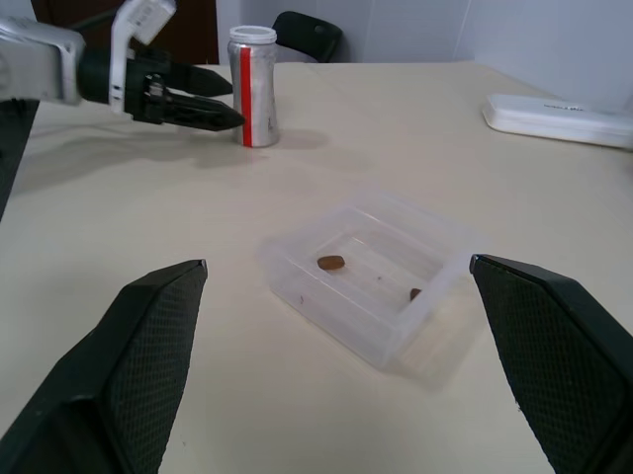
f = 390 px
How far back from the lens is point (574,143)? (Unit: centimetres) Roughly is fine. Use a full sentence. Point (574,143) is at a depth of 51 cm.
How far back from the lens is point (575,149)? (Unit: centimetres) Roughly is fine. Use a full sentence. The range from the camera to point (575,149) is 50 cm.
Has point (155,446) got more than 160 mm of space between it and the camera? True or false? false
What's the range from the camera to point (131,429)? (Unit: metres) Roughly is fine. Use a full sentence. The estimated depth of point (131,429) from the camera is 0.06 m.
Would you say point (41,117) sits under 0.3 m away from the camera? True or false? false
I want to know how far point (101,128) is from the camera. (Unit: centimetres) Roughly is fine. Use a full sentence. Point (101,128) has a depth from the camera of 41 cm.
